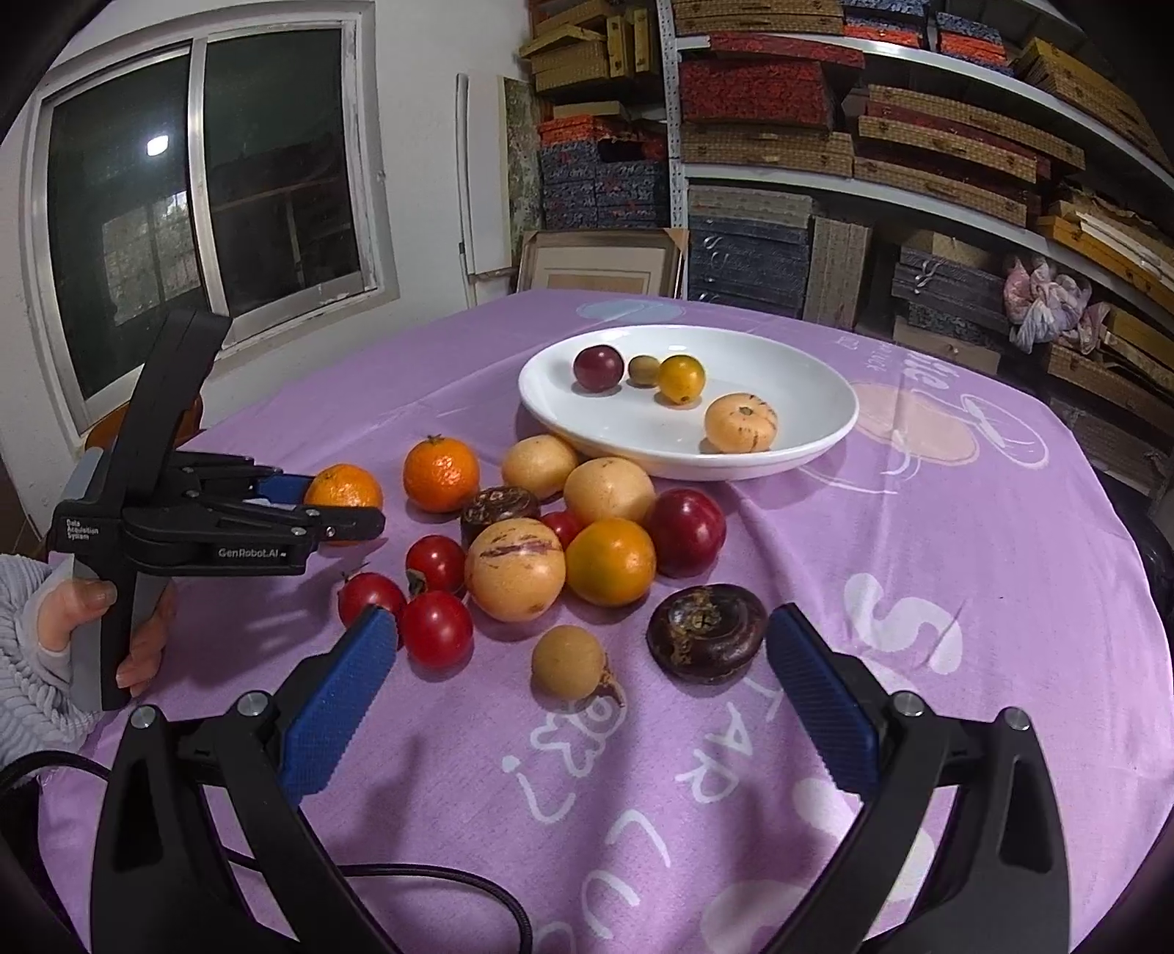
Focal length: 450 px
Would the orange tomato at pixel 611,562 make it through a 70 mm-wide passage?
yes
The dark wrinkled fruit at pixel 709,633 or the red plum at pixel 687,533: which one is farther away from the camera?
red plum
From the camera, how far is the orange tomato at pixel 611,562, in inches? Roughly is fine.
7
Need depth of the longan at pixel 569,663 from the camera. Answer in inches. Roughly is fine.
6
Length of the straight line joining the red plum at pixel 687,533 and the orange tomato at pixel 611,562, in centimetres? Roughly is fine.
4
